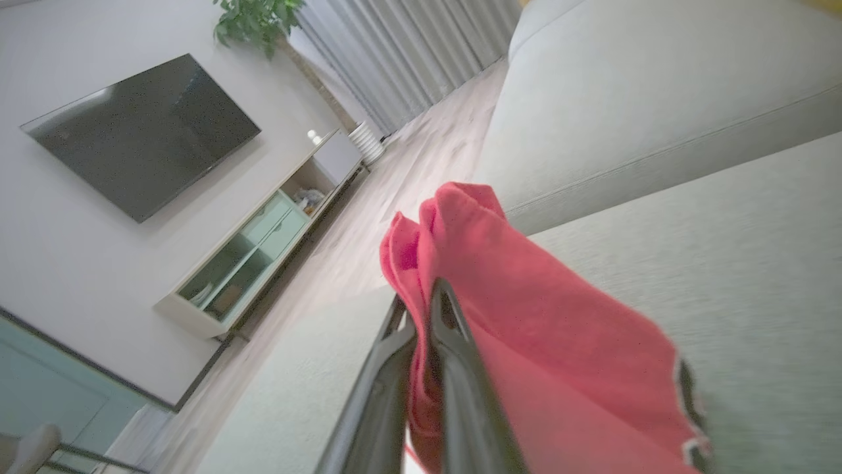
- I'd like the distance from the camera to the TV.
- 6.5ft.
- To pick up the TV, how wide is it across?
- 2.4ft.
